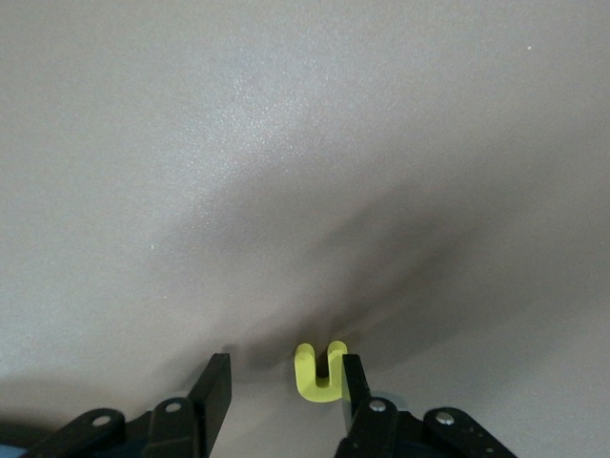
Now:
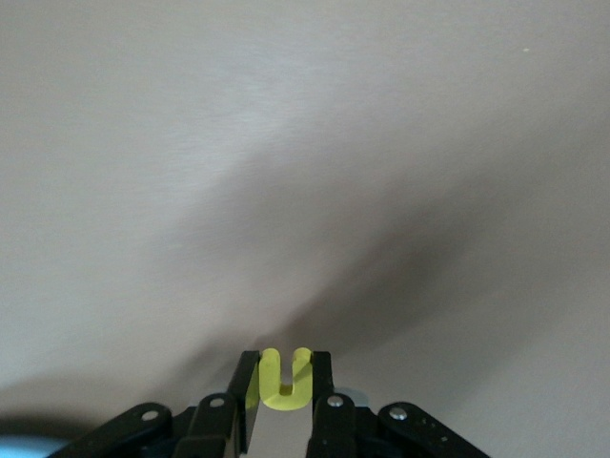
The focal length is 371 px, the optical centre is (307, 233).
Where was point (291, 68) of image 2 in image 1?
[279, 62]
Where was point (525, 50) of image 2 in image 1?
[528, 47]
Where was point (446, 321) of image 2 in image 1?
[438, 332]
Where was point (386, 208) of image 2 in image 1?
[377, 212]
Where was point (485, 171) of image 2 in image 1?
[483, 175]
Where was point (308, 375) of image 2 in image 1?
moved
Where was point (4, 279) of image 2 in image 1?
out of view
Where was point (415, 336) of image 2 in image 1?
[405, 347]
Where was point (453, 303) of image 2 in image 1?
[446, 314]
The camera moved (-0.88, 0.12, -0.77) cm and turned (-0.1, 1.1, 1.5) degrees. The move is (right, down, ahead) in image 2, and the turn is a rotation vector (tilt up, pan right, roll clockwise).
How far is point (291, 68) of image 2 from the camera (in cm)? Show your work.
Same point in image 1: (279, 62)
Lens distortion: small
With the camera's turn undone = (279, 62) rotated by (0.1, -1.1, -1.5) degrees = (267, 62)
Parallax in x = 267 − 291 = -24 px
Pixels from centre = 267 − 307 = -40 px
Depth = (focal length × move right − pixels from centre × move ahead) / parallax = (371 × (-0.88) − (-40) × (-0.77)) / (-24) = (-326.48 − 30.8) / (-24) = -357.28 / (-24) = 14.9 cm
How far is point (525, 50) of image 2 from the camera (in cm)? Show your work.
Same point in image 1: (528, 47)
Lens distortion: small
With the camera's turn undone = (528, 47) rotated by (0.1, -1.1, -1.5) degrees = (514, 43)
Parallax in x = 514 − 525 = -11 px
Pixels from centre = 514 − 307 = 207 px
Depth = (focal length × move right − pixels from centre × move ahead) / parallax = (371 × (-0.88) − 207 × (-0.77)) / (-11) = (-326.48 − (-159.39)) / (-11) = -167.09 / (-11) = 15.2 cm
